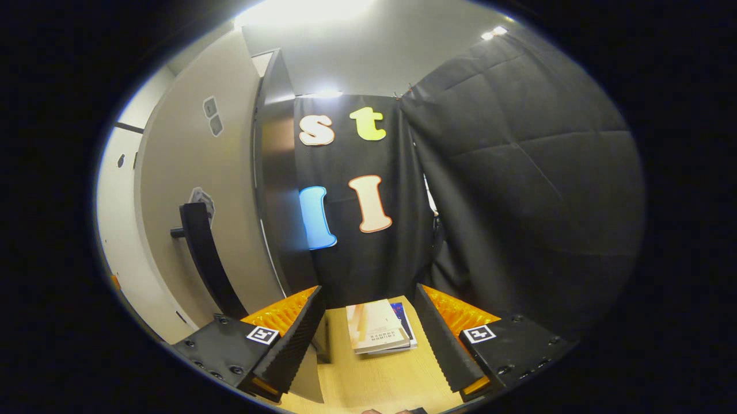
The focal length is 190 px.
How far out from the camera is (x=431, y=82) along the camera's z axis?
67.2cm

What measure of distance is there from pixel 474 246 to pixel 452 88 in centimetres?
76.5

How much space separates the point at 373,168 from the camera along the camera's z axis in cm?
92.4

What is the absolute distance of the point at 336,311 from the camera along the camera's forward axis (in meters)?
0.756

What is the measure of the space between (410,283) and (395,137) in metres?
0.932

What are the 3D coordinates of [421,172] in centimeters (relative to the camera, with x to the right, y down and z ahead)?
(27.2, -23.5, 94.5)

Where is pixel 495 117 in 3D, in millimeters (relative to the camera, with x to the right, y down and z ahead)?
(423, -363, 441)

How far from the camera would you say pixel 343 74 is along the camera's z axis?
96.3cm

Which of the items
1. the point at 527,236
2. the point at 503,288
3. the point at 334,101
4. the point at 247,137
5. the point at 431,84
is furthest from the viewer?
the point at 334,101

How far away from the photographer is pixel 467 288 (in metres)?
0.688

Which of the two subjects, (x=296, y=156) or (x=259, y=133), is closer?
(x=259, y=133)

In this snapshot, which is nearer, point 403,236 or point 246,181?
point 246,181

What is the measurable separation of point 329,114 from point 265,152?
766 millimetres

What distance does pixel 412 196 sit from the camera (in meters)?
0.945

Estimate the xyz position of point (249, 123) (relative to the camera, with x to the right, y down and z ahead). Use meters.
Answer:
(-0.224, -0.183, 0.250)

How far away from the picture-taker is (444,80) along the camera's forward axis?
0.589 m

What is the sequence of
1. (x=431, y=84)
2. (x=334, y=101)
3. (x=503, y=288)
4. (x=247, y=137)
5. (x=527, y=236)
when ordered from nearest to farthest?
(x=247, y=137)
(x=527, y=236)
(x=503, y=288)
(x=431, y=84)
(x=334, y=101)

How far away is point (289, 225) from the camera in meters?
0.420

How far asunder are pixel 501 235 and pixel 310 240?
75.2 cm

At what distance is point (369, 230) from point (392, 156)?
1.521 feet

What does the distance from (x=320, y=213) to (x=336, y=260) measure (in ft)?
0.890

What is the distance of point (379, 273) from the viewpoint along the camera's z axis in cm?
89.9

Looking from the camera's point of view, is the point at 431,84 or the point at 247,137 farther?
the point at 431,84
